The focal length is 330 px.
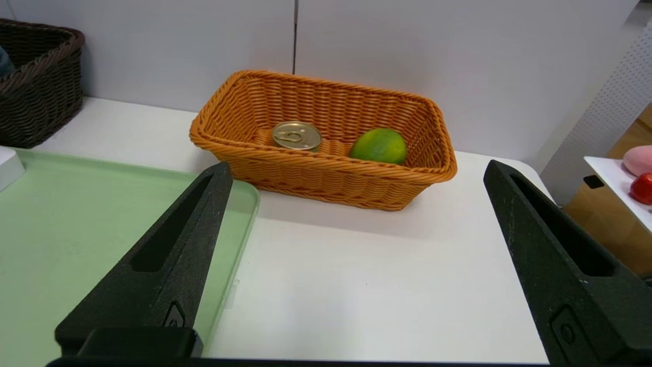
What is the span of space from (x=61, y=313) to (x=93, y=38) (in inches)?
15.84

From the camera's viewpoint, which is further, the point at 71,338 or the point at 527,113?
the point at 527,113

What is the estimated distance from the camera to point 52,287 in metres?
0.298

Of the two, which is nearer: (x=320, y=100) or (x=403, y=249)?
(x=403, y=249)

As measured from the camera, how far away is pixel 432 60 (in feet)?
1.515

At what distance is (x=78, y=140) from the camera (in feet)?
1.539

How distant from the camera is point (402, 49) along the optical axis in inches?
17.91

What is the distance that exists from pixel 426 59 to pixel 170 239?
1.502 ft

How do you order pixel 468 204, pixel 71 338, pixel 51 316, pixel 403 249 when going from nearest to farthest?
1. pixel 71 338
2. pixel 51 316
3. pixel 403 249
4. pixel 468 204

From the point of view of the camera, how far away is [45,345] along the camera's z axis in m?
0.261

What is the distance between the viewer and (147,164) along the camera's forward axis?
446 millimetres

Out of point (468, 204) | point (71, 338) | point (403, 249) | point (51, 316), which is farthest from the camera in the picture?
point (468, 204)

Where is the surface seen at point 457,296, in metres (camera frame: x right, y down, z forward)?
(0.135, 0.115, 0.348)

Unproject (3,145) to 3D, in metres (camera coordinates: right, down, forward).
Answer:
(-0.416, -0.054, 0.421)

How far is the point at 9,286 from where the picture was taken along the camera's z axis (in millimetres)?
294

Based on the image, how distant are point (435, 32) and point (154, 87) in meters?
0.434

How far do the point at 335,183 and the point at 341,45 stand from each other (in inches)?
8.00

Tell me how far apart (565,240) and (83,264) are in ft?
1.264

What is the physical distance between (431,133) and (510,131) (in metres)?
0.179

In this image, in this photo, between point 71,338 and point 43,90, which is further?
point 43,90

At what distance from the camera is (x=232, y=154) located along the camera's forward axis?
1.150 feet

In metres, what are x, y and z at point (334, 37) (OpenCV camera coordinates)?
(0.008, -0.205, 0.450)

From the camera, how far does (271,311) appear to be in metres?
0.310
